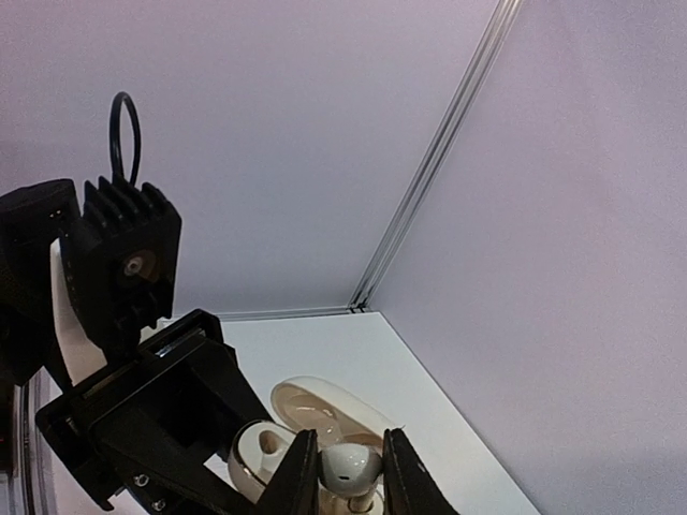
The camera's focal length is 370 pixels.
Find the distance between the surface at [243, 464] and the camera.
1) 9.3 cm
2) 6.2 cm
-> 1) 9.3 cm
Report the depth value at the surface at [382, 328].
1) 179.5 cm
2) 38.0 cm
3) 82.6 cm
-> 3) 82.6 cm
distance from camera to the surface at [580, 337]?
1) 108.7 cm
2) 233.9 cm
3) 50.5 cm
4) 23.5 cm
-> 3) 50.5 cm
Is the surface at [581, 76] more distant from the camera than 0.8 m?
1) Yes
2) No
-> 2) No
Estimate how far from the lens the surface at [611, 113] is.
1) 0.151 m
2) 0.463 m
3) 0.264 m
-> 2) 0.463 m
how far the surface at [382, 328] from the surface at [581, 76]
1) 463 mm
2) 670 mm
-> 2) 670 mm
